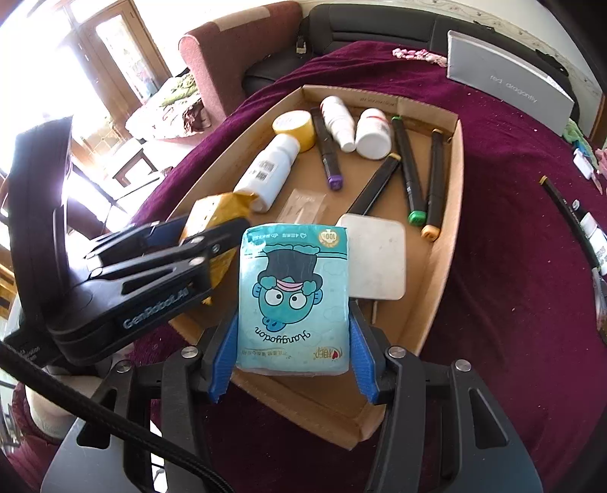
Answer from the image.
> Verify: the surface at (266,319) has smaller depth from the camera than the surface at (196,76).
[1] Yes
[2] No
1
> The surface at (295,180) to the surface at (266,319), how far?
[1] 130.8 centimeters
[2] 62.3 centimeters
[3] 29.7 centimeters
[4] 14.2 centimeters
4
> I want to know how far the surface at (452,188) is from the camera.
[1] 15.2 centimeters
[2] 8.2 centimeters
[3] 28.3 centimeters
1
